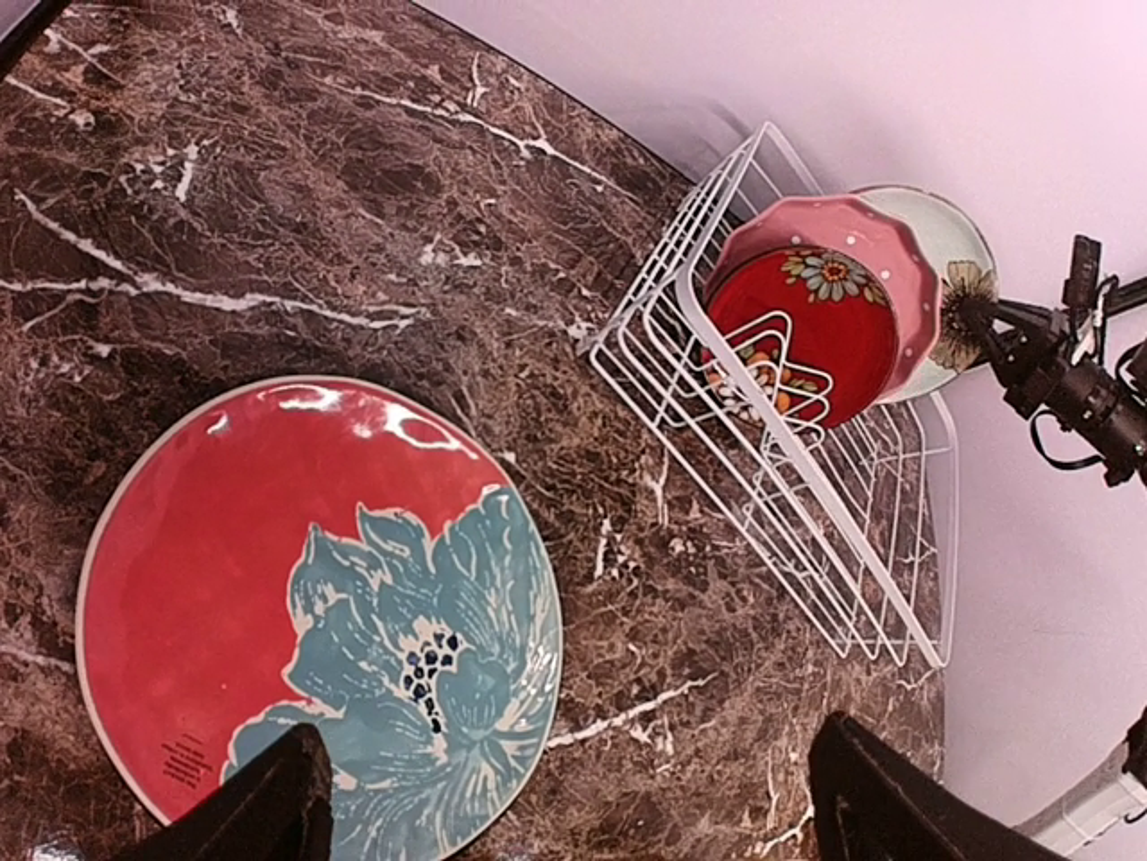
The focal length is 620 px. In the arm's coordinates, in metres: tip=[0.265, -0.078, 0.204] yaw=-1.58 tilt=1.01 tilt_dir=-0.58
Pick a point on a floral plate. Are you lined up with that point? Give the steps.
Floral plate: at (316, 555)
Spot straight below the gripper: (290, 692)
Gap right in the image ≈ 0.007 m
Gap up in the image ≈ 0.058 m
Image right, in the arm's axes = (cos(yaw), sin(yaw)) = (cos(-1.58), sin(-1.58)) = (-0.009, -1.000)
Image up, in the arm's axes = (-sin(yaw), cos(yaw)) = (1.000, -0.009)
Move = gap right × image right + gap up × image up = 0.007 × (-0.009, -1.000) + 0.058 × (1.000, -0.009) = (0.058, -0.008) m
New position = tip + move = (0.265, -0.078) + (0.058, -0.008) = (0.323, -0.086) m
Distance to move = √(0.058² + (-0.008)²) = 0.059 m
Lined up (within 0.02 m)? 0.059 ≥ 0.02, so no
